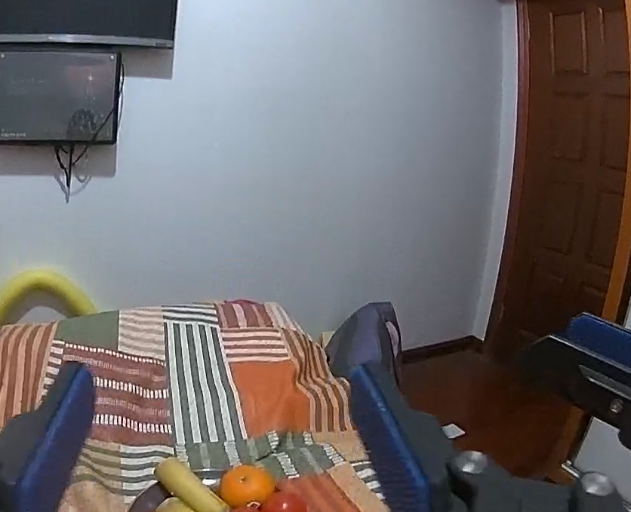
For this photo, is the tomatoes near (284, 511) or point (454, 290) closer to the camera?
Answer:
the tomatoes near (284, 511)
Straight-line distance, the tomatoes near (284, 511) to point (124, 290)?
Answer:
around 1.19 meters
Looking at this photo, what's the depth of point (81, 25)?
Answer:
around 1.11 meters
